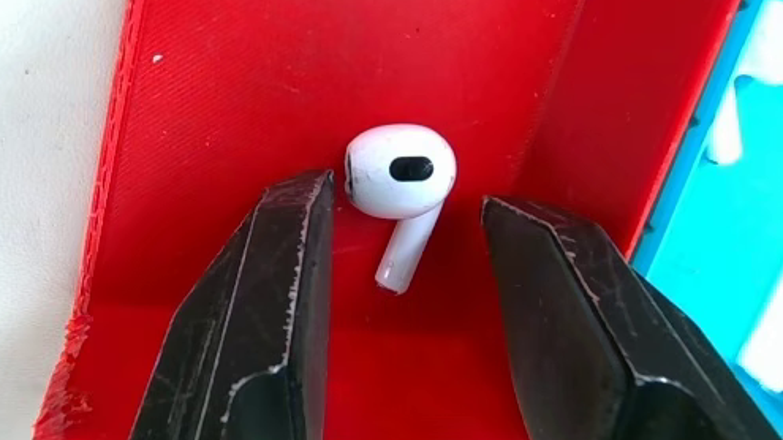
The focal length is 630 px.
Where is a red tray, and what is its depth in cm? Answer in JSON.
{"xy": [549, 34], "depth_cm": 10.5}
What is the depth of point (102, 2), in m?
0.088
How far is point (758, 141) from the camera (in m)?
0.126
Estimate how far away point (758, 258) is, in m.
0.137
